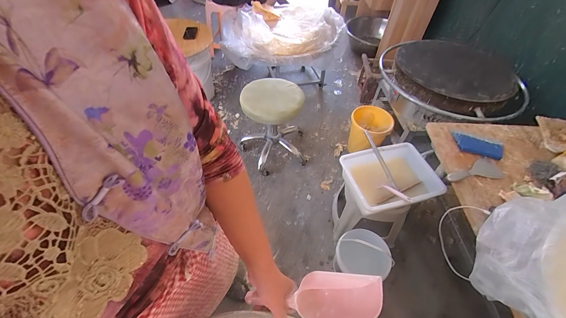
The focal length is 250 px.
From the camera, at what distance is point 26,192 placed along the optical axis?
6.02 inches

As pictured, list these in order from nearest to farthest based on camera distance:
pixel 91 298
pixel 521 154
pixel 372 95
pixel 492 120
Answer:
pixel 91 298 < pixel 521 154 < pixel 492 120 < pixel 372 95

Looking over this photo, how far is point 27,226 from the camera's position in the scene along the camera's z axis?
15.2 centimetres

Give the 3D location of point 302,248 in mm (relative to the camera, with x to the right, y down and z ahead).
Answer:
(97, 455, 1286)

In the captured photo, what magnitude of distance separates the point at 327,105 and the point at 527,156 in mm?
1291

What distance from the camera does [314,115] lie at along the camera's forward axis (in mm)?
1965

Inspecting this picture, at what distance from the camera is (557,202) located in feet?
2.12

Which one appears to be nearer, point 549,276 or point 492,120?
point 549,276

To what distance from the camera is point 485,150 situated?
908mm

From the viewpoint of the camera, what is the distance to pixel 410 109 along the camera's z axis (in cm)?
128.4

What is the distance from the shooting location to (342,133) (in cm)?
179.4

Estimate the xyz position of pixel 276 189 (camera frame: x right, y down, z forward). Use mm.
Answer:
(-38, 178, 1493)

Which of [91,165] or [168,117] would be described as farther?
[168,117]

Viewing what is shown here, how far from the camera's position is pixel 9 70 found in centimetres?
13.7

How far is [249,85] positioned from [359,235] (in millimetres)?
937

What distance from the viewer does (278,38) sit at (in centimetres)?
171.4

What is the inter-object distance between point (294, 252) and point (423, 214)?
714 millimetres

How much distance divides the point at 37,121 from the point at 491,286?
0.77 m

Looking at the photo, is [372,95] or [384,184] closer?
[384,184]

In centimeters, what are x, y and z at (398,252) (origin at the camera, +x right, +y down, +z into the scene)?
(57.9, 47.0, 126.8)

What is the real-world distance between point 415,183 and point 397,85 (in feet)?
1.65

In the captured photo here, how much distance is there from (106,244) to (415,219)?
1.42 meters

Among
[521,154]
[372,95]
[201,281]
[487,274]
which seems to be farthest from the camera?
[372,95]
